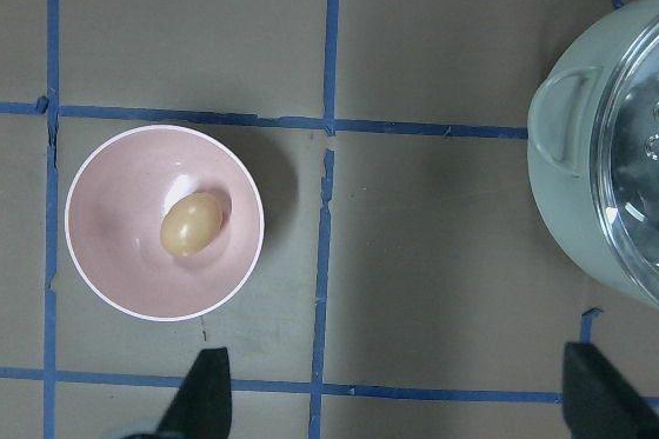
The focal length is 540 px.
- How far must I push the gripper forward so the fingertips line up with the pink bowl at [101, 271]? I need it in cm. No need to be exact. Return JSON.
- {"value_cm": 26}
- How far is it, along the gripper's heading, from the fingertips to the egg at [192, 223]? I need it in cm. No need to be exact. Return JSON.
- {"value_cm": 28}
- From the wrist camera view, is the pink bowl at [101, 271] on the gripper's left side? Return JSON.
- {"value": true}
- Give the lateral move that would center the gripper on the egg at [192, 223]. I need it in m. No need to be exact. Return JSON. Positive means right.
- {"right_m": -0.14}
